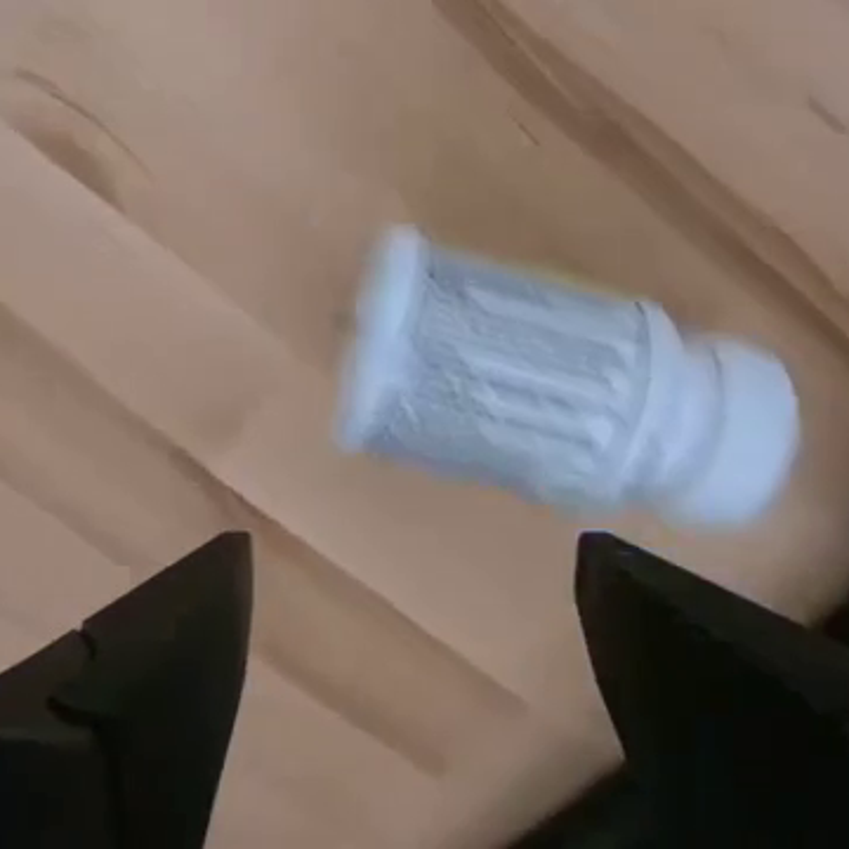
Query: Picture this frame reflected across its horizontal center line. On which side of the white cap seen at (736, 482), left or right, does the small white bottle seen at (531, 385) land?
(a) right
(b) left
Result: b
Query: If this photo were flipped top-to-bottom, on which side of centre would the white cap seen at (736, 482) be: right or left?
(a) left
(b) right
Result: b
